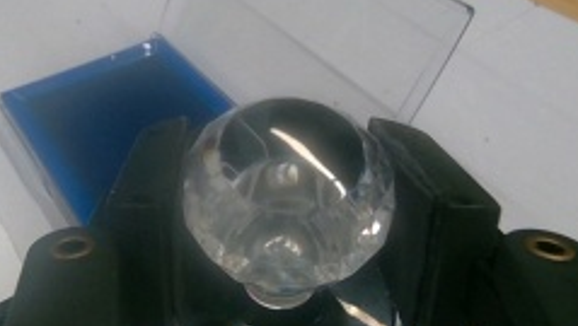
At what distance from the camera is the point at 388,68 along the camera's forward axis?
0.626 ft

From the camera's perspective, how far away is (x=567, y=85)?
301 millimetres

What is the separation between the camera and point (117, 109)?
0.226m

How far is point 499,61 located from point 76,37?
239 millimetres

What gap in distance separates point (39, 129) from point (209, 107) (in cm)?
7.3

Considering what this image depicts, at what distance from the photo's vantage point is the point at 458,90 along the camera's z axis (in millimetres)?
287

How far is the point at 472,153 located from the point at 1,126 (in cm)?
21.9

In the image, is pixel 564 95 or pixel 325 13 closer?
pixel 325 13

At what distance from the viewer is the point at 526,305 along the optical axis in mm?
64

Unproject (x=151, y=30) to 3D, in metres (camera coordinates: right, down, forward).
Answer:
(-0.079, -0.076, 0.294)

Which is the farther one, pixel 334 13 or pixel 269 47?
pixel 269 47

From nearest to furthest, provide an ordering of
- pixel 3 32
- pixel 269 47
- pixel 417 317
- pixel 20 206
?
pixel 417 317 < pixel 20 206 < pixel 269 47 < pixel 3 32

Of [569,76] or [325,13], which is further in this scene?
[569,76]

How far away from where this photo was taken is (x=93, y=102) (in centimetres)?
22.8

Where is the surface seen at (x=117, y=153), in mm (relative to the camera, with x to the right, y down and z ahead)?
(-70, -4, 209)

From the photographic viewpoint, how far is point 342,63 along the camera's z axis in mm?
204

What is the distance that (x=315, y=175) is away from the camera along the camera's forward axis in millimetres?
73

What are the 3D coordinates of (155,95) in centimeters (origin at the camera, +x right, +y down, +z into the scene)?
(-6.1, -3.1, 23.5)

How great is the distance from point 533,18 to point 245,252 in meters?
0.335

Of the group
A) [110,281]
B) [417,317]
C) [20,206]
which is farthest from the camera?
[20,206]

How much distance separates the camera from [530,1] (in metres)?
0.362

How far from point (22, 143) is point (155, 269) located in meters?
0.167
